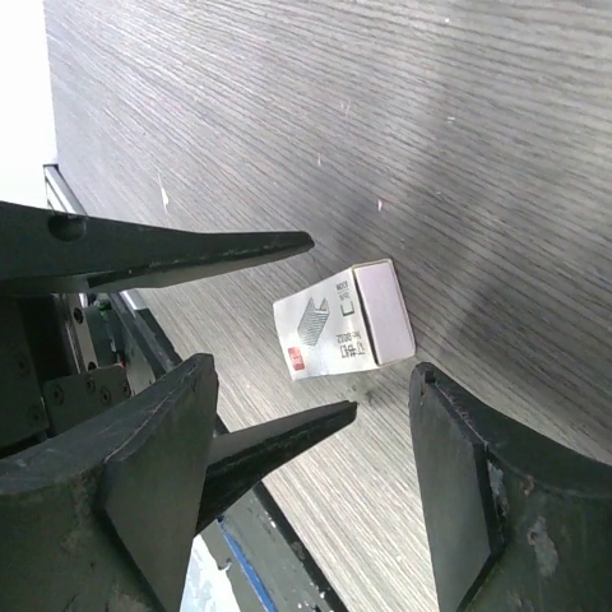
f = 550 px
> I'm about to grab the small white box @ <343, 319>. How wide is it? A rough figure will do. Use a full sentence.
From the image, the width of the small white box @ <343, 319> is estimated at 30 millimeters.
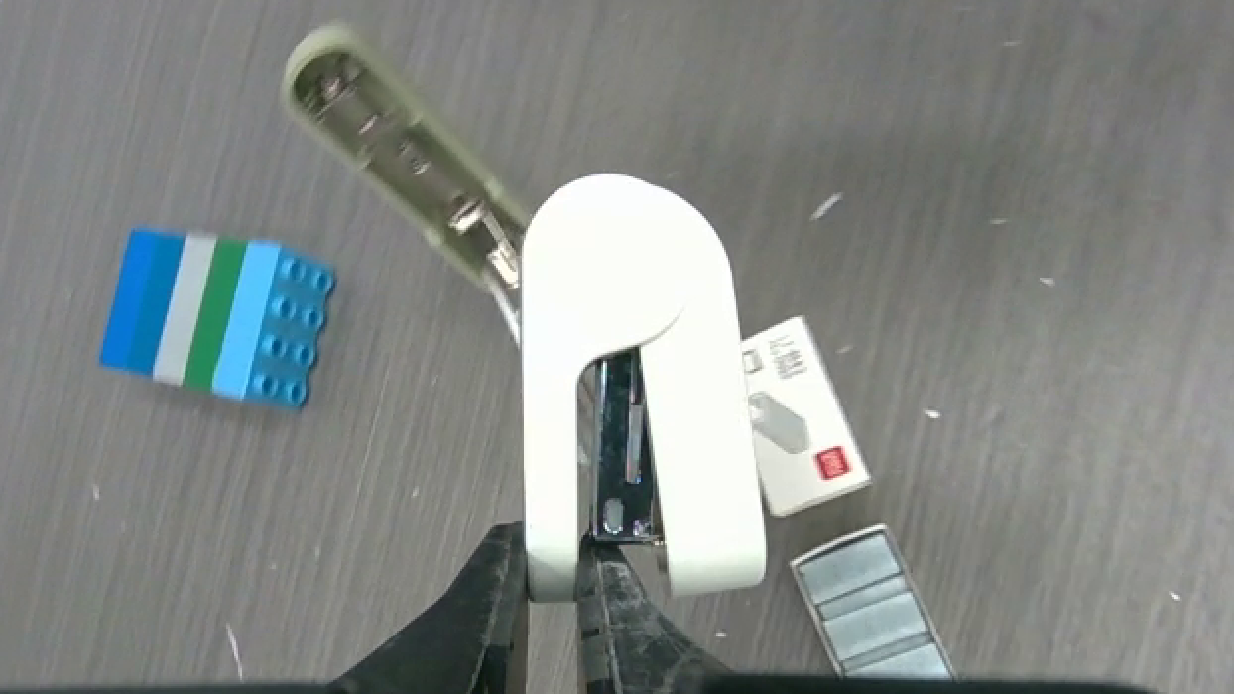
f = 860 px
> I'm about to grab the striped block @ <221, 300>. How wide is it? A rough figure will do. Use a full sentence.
From the image, the width of the striped block @ <221, 300> is estimated at 63 millimeters.
